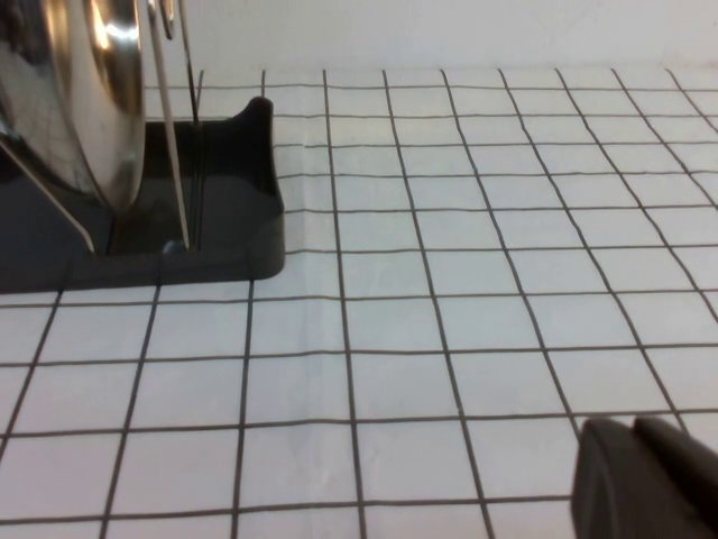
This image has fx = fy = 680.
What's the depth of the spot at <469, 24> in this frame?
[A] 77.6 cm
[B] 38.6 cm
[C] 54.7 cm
C

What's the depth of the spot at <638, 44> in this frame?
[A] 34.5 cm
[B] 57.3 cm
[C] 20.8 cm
B

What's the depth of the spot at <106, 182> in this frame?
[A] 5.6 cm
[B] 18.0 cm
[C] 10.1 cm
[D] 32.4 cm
D

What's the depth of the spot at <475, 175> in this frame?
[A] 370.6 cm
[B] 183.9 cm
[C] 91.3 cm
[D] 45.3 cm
D

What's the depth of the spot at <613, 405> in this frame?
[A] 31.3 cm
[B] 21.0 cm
A

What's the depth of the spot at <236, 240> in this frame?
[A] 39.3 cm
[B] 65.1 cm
A

